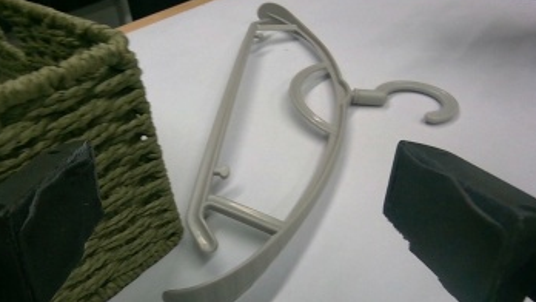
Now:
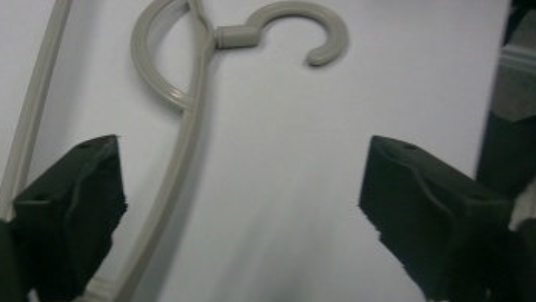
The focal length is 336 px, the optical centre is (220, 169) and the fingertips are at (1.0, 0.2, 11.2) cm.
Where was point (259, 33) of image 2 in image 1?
[386, 97]
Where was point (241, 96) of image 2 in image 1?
[371, 134]
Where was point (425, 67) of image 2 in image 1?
[528, 135]
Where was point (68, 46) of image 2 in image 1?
[239, 90]
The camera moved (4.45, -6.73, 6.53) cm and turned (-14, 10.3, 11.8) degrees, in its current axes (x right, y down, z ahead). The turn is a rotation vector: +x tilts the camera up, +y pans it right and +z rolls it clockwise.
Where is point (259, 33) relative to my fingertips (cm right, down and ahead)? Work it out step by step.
In image 1: (386, 97)
Lens distortion: small
Corrected for the turn = (386, 97) rotated by (14, -10.3, -11.8) degrees = (302, -15)
Parallax in y = -15 − 33 = -48 px
Pixels from centre = -15 − 169 = -184 px
Depth = (focal length × move down − pixels from centre × move ahead) / parallax = (336 × (-6.73) − (-184) × 6.53) / (-48) = (-2261.28 − (-1201.52)) / (-48) = -1059.76 / (-48) = 22.1 cm
Right of the camera ≈ 2.6 cm
Down from the camera ≈ -9.1 cm
Offset = (right, down, depth) − fingertips = (2.6, -9.1, 22.1) − (1.0, 0.2, 11.2) = (1.6, -9.3, 10.9) cm
Between the fingers? no
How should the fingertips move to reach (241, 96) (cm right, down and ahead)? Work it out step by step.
In image 1: (371, 134)
Lens distortion: small
Corrected for the turn = (371, 134) rotated by (14, -10.3, -11.8) degrees = (292, 27)
Parallax in y = 27 − 96 = -69 px
Pixels from centre = 27 − 169 = -142 px
Depth = (focal length × move down − pixels from centre × move ahead) / parallax = (336 × (-6.73) − (-142) × 6.53) / (-69) = (-2261.28 − (-927.26)) / (-69) = -1334.02 / (-69) = 19.3 cm
Right of the camera = (x − centre x) × depth / focal length = (241 − 220) × 19.3 / 336 = 1.2 cm
Down from the camera = (y − centre y) × depth / focal length = (96 − 169) × 19.3 / 336 = -4.2 cm
Offset = (right, down, depth) − fingertips = (1.2, -4.2, 19.3) − (1.0, 0.2, 11.2) = (0.2, -4.4, 8.1) cm
Between the fingers? no
